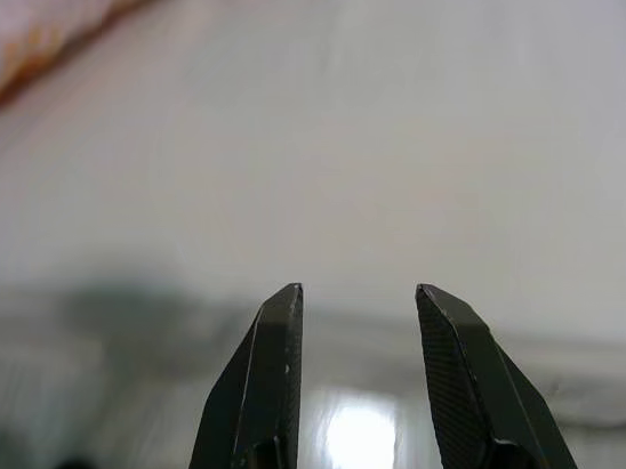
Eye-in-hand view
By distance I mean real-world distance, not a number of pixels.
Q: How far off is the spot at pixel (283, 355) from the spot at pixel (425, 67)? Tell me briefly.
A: I'd say 13.3 inches.
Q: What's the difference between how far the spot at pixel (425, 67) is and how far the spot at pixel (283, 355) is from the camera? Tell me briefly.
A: Roughly 11.3 inches.
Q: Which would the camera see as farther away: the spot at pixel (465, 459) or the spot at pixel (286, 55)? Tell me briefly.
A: The spot at pixel (286, 55) is more distant.
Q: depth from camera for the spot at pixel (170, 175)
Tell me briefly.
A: The depth is 13.2 inches.
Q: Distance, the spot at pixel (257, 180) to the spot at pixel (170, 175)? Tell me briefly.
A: Close to 2.4 inches.
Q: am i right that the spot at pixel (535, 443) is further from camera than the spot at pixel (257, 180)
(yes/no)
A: No.
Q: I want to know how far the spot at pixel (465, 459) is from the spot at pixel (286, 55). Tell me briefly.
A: roughly 13.5 inches
